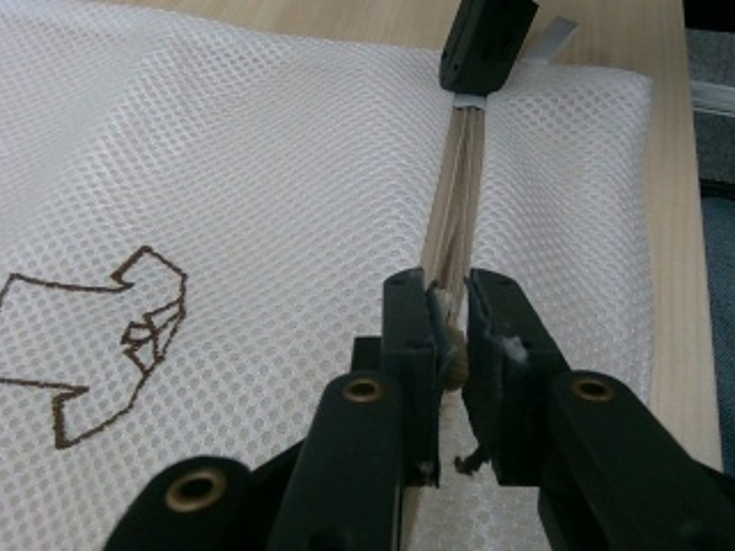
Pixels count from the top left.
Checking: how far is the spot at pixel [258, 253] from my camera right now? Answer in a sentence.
The spot at pixel [258, 253] sits 18 cm from the camera.

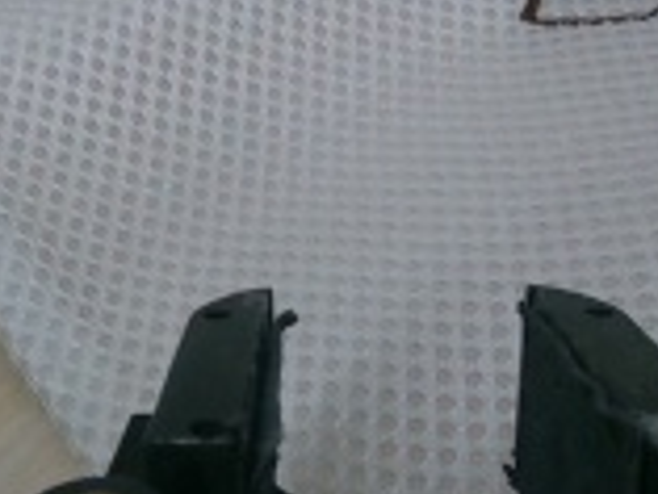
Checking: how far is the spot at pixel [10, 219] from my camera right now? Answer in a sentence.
The spot at pixel [10, 219] sits 15 cm from the camera.

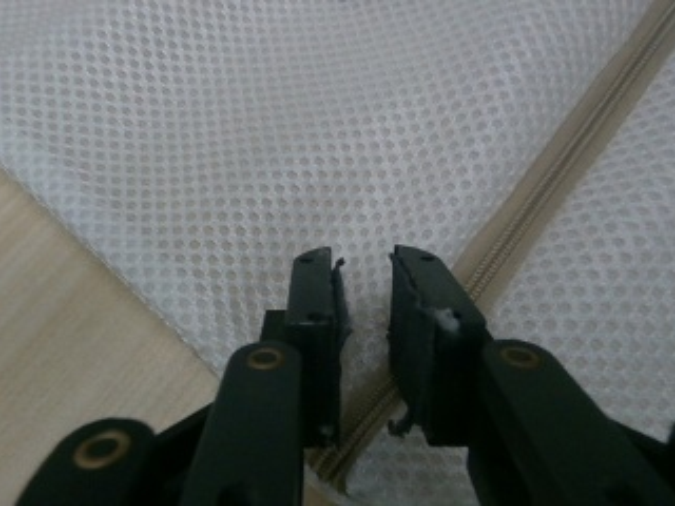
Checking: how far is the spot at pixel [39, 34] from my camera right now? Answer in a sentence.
The spot at pixel [39, 34] sits 15 cm from the camera.

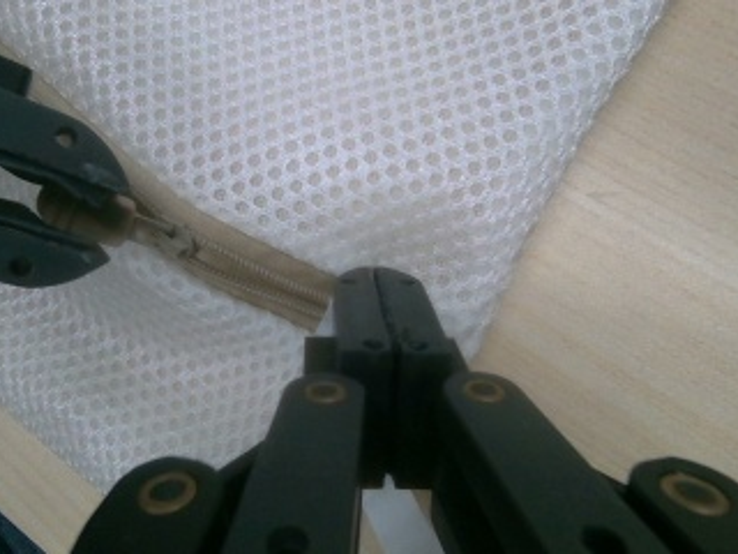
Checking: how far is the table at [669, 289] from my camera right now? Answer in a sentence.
The table at [669, 289] sits 11 cm from the camera.

